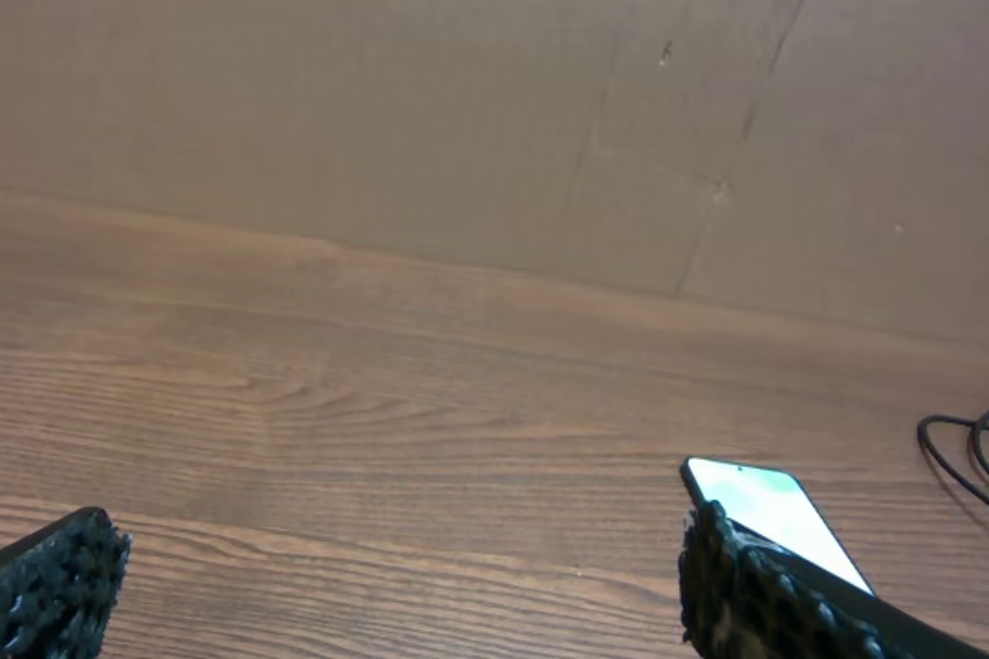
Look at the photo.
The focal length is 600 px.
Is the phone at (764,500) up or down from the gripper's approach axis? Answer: down
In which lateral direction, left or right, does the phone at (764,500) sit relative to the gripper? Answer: right
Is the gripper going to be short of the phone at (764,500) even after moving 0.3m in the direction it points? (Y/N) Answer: N
